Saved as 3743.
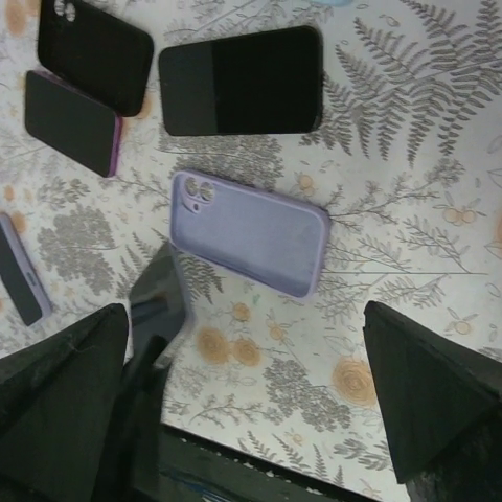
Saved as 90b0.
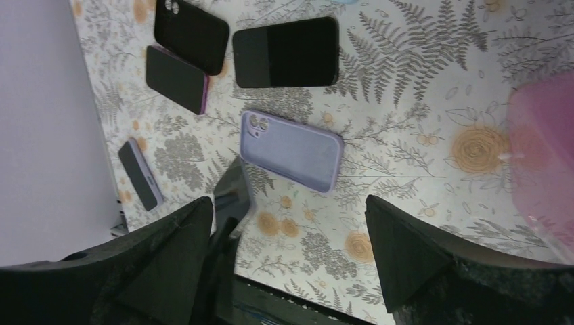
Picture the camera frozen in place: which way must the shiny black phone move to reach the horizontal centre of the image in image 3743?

right

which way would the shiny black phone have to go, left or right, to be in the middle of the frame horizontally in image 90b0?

right

